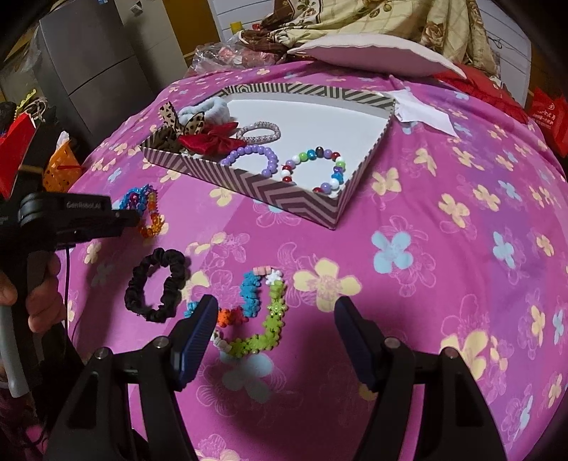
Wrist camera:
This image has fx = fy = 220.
In this image, the black scrunchie at column 156, row 287 is behind the pink flowered cloth at column 444, row 248 by roughly 34 millimetres.
In this image, the red bow at column 213, row 142 is behind the striped box at column 284, row 199 by roughly 60 millimetres.
In this image, the leopard bow at column 188, row 122 is behind the point at column 385, row 329 by roughly 131 millimetres.
In this image, the pale blue scrunchie at column 209, row 106 is behind the point at column 391, row 212 by roughly 115 millimetres.
In this image, the point at column 255, row 103 is behind the point at column 125, row 371 by roughly 283 millimetres.
